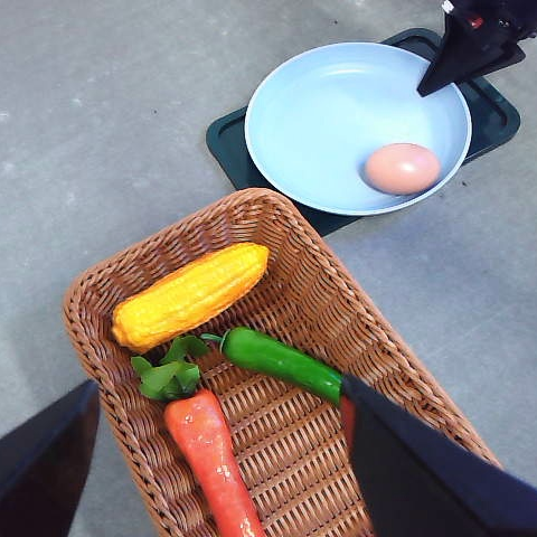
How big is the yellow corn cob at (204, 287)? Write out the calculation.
Real size ≈ 13.6 cm
Opposite edges: (116, 337), (268, 252)
Size in the image = √((268 − 116)² + (337 − 252)²) = 174 px
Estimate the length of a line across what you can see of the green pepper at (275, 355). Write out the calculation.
Real size ≈ 2.4 cm
Opposite edges: (269, 373), (281, 342)
Size in the image = √((281 − 269)² + (373 − 342)²) = 33 px
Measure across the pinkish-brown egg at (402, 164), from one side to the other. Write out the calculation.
Real size ≈ 4.6 cm
Opposite edges: (402, 143), (402, 194)
Size in the image = 194 − 143 = 51 px
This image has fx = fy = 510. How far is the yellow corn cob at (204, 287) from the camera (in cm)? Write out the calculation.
Depth = focal length × real size ÷ size in the image = 510 × 13.6 ÷ 174 = 39.9 cm
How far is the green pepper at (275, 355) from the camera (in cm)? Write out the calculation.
Depth = focal length × real size ÷ size in the image = 510 × 2.4 ÷ 33 = 37.1 cm
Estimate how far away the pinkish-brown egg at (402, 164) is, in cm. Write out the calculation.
Depth = focal length × real size ÷ size in the image = 510 × 4.6 ÷ 51 = 46.0 cm
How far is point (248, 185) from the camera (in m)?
0.49
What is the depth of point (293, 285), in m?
0.42
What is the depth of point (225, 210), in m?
0.41
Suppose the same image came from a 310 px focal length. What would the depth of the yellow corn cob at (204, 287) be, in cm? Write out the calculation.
Depth = focal length × real size ÷ size in the image = 310 × 13.6 ÷ 174 = 24.2 cm
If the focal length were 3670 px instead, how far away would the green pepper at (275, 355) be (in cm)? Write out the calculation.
Depth = focal length × real size ÷ size in the image = 3670 × 2.4 ÷ 33 = 266.9 cm
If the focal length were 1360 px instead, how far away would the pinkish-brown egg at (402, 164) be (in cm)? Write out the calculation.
Depth = focal length × real size ÷ size in the image = 1360 × 4.6 ÷ 51 = 122.7 cm
